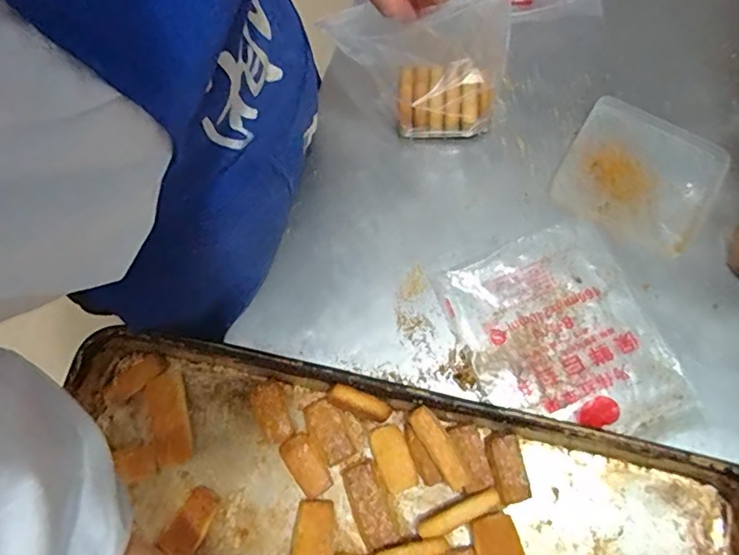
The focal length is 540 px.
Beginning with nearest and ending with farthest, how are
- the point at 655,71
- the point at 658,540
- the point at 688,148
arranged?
the point at 658,540, the point at 688,148, the point at 655,71

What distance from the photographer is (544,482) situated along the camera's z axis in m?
0.48

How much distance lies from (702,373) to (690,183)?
0.19m

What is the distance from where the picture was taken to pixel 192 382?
0.52m

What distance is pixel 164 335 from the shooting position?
49.7cm

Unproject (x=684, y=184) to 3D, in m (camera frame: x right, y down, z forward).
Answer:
(0.318, -0.094, 0.538)

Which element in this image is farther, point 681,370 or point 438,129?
point 438,129

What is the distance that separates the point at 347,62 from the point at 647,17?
13.75 inches

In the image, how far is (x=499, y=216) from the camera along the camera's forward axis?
553 mm

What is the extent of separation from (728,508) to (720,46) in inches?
18.96

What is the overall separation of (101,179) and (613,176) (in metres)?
0.49

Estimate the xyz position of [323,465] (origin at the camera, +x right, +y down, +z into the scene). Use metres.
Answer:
(-0.040, 0.163, 0.481)

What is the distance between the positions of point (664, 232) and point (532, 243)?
13.1 centimetres

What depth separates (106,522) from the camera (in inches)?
11.69

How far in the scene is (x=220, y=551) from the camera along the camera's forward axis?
1.578 ft

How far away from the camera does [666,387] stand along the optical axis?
1.618ft

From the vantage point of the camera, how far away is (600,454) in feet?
1.57

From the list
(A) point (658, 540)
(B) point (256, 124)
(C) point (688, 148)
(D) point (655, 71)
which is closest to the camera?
(B) point (256, 124)

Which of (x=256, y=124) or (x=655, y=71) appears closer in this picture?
(x=256, y=124)

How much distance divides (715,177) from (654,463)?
11.31 inches

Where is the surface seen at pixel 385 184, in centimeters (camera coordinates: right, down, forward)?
(1.7, -9.9, 57.4)

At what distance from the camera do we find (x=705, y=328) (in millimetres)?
511
